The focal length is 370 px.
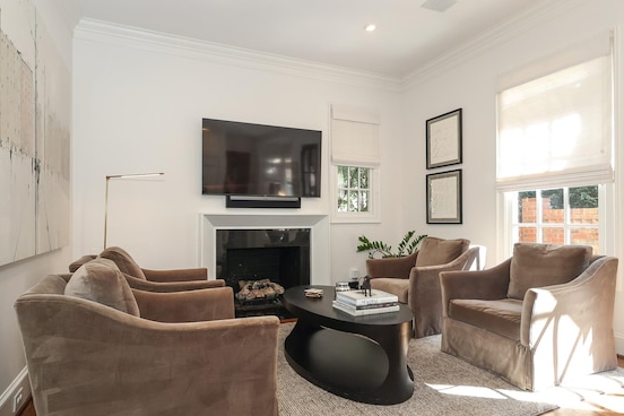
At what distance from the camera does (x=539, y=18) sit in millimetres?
3604

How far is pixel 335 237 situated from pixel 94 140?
2963 millimetres

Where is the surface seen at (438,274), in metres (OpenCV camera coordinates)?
(1.16, 0.62, 3.44)

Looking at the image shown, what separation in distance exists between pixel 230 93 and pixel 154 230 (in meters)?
1.79

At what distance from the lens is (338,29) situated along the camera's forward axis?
388 centimetres

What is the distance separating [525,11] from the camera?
3.65m

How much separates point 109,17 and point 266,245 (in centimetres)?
283

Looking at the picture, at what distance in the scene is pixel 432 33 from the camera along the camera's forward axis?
158 inches

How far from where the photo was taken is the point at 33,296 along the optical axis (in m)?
1.16

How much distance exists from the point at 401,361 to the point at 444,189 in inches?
113

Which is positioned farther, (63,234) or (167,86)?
(167,86)

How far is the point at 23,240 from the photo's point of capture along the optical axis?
1.95m

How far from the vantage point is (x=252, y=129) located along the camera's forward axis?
4268 millimetres

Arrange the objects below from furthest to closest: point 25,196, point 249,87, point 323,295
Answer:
1. point 249,87
2. point 323,295
3. point 25,196

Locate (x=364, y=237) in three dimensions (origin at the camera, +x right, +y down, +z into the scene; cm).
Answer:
(70, 41, 496)

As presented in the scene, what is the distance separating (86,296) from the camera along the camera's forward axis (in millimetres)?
1332

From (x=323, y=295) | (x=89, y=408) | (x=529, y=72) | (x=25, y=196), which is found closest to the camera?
(x=89, y=408)

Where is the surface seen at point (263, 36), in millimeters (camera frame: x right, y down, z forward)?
(-525, -1843, 3964)

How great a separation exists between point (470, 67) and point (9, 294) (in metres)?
4.72

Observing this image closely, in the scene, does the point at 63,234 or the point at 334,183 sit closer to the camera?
the point at 63,234

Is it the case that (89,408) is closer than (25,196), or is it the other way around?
(89,408)

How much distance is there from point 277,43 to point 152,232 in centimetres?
250

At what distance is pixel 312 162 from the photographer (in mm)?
4622
